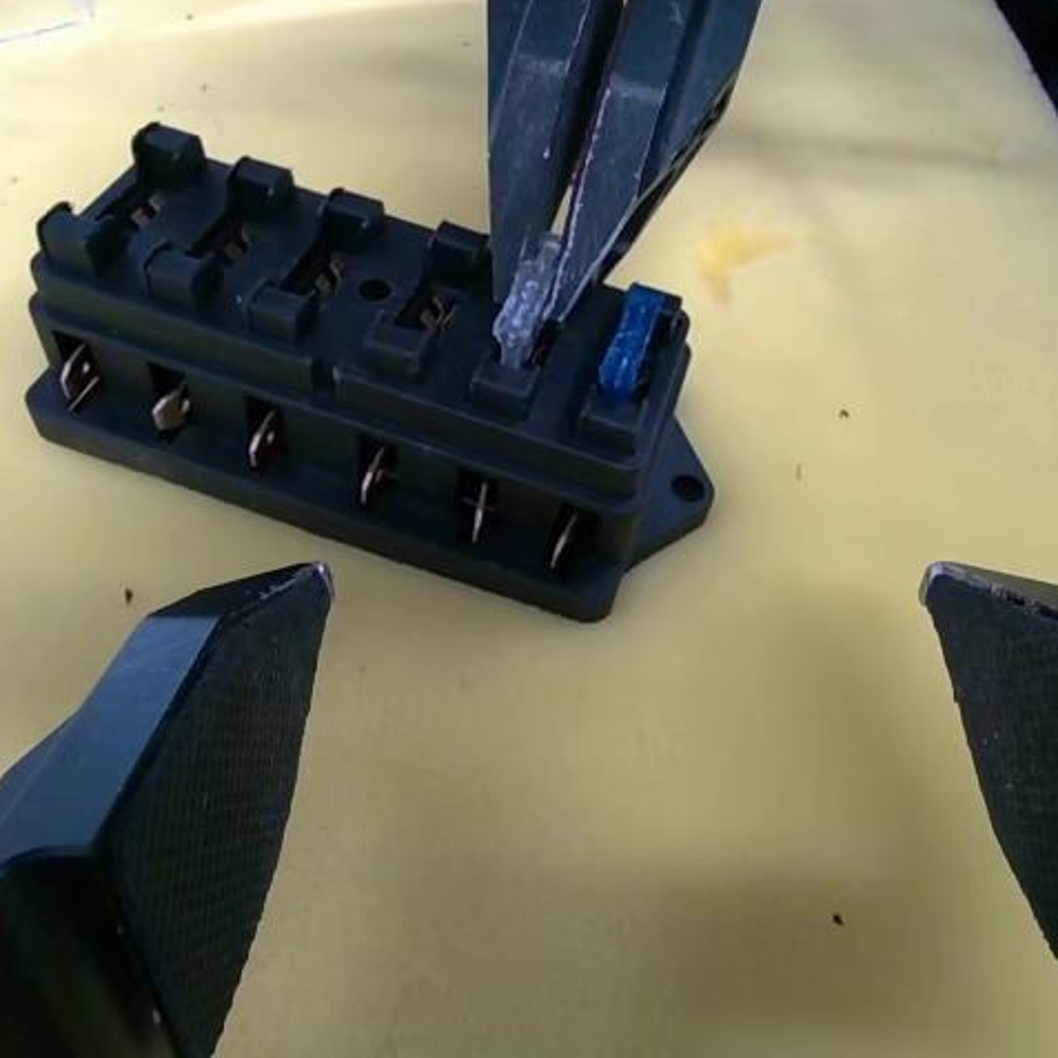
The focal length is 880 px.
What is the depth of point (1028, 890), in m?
0.081
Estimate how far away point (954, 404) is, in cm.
15.5
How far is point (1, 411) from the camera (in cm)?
13.9
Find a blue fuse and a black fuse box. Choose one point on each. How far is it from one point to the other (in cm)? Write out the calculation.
Blue fuse: pixel (624, 358), depth ≈ 10.8 cm
Black fuse box: pixel (273, 347), depth ≈ 11.5 cm
Difference across the image ≈ 4.5 cm
Depth difference = 11.5 − 10.8 = 0.7 cm
Straight-line distance = √(difference across the image² + depth difference²) = √(4.5² + 0.7²) = 4.6 cm
